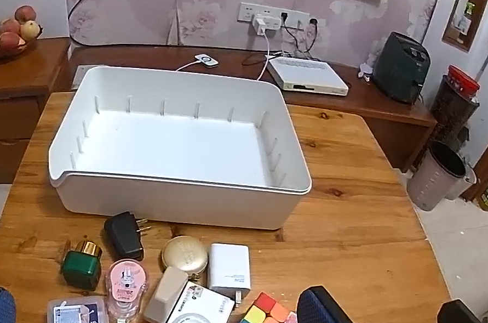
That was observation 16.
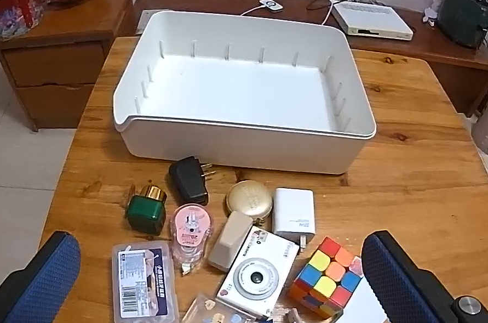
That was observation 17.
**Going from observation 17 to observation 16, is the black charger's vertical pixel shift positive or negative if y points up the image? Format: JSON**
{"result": "negative"}

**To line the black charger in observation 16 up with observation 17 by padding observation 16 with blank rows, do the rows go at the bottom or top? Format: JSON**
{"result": "bottom"}

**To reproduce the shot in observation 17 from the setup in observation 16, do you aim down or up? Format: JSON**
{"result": "down"}

